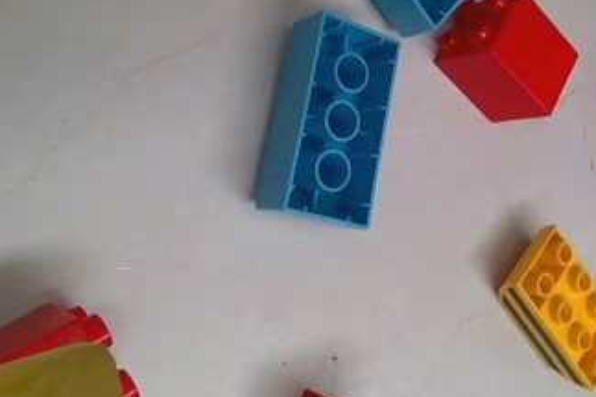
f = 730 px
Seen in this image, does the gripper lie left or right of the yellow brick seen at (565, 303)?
left
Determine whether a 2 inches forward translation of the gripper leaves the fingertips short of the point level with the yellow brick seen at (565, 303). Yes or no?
yes
